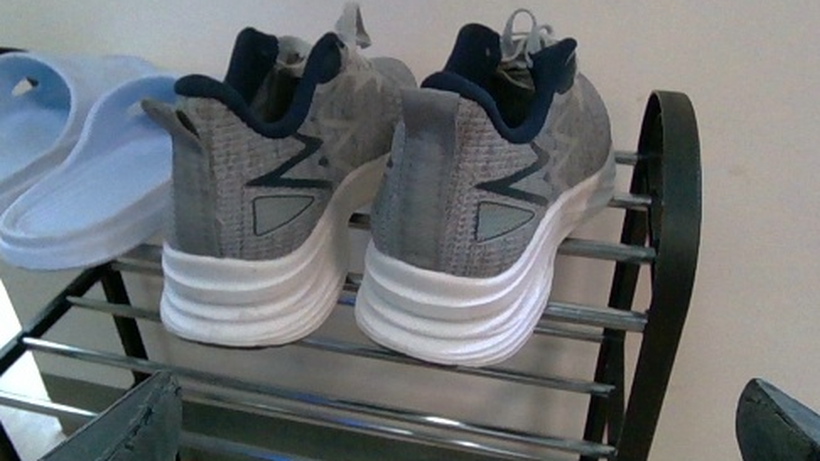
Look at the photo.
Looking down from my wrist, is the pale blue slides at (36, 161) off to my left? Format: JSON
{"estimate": true}
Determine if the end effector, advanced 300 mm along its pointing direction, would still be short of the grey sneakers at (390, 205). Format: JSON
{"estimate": false}
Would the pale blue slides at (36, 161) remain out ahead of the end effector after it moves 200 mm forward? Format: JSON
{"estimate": true}
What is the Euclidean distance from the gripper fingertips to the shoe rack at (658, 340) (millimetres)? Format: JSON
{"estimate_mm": 221}
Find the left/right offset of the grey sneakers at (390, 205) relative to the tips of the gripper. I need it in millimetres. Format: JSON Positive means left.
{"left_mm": 15}
